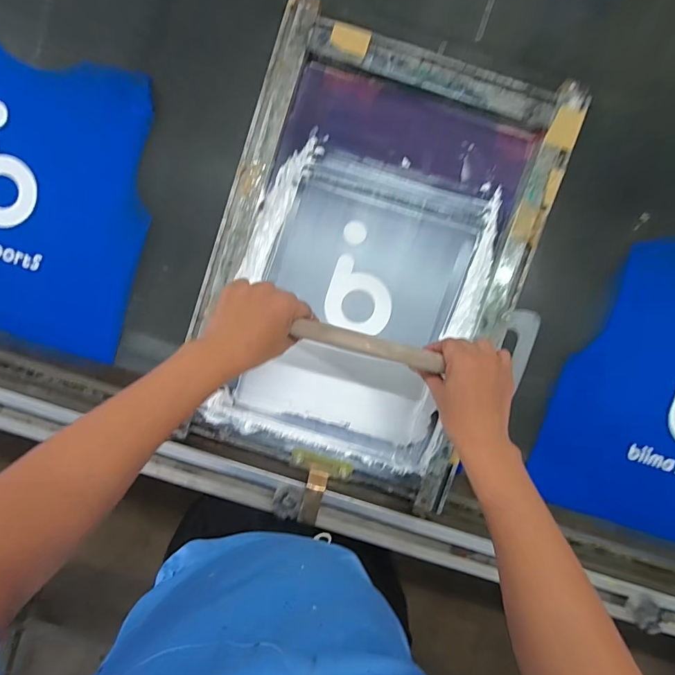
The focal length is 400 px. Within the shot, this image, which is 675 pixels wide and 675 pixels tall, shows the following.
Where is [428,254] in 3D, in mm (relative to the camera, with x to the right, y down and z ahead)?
(124, -112, 560)

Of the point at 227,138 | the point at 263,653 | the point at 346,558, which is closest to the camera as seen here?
the point at 263,653

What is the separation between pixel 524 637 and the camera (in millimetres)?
329

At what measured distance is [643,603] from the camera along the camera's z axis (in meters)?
0.534

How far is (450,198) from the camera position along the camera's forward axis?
557 mm

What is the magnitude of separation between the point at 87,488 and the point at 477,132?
1.958ft

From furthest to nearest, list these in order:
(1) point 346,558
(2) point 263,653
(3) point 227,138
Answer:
(3) point 227,138 → (1) point 346,558 → (2) point 263,653

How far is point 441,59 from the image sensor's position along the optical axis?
534 mm

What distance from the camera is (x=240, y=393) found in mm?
554

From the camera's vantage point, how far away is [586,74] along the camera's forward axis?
57.5 cm

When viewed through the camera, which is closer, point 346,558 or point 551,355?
point 346,558

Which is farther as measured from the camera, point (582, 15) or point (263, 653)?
point (582, 15)

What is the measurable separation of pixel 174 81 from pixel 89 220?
0.219 m

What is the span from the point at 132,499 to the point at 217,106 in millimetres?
1210

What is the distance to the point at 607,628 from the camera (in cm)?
31.2

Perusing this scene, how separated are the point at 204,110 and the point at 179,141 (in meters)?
0.050

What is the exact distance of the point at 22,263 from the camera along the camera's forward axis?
0.546 metres

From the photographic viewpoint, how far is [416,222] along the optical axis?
55.6 centimetres

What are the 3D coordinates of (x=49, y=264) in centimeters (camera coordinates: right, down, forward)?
(-40.4, -10.2, 55.7)

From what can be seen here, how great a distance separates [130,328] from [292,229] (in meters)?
0.261

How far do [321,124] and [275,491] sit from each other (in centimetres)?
49.5

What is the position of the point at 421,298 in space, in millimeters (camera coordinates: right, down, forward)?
(114, -52, 559)

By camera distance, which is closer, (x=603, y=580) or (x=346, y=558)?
(x=346, y=558)
